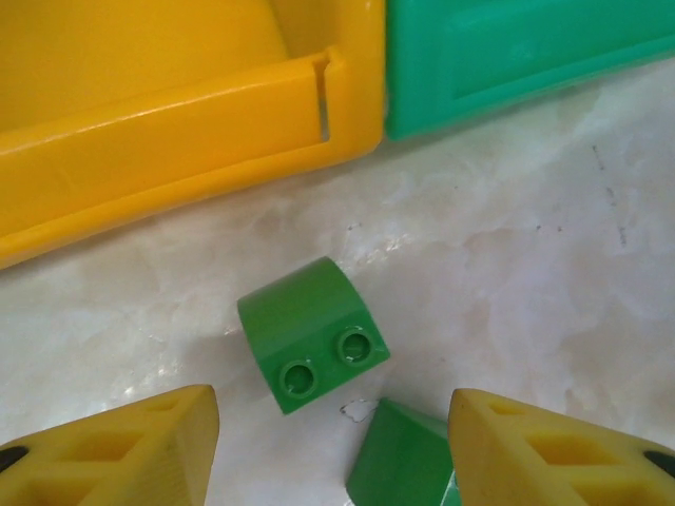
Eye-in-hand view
From the viewpoint of this photo, pixel (104, 187) is 9.2 cm away.
In this image, the depth of the green brick near (311, 343) is roughly 10.6 cm.
The z-distance from the camera to pixel (539, 377) is 14.3 cm.
